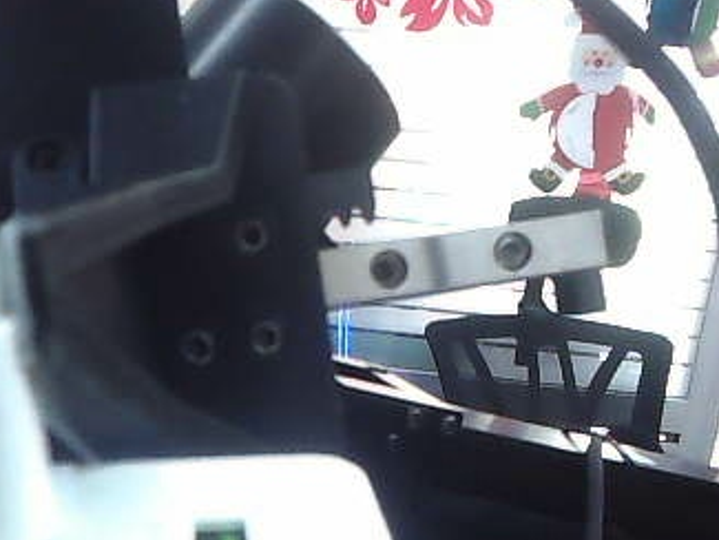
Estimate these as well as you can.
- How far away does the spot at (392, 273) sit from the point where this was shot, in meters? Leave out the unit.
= 0.170
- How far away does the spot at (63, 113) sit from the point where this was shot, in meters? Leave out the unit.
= 0.164
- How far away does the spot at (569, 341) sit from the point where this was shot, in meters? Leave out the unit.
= 1.970
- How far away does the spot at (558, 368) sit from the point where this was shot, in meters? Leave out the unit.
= 1.994
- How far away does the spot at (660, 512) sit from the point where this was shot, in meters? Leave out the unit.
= 0.288
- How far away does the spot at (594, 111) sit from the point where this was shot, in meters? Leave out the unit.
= 1.949
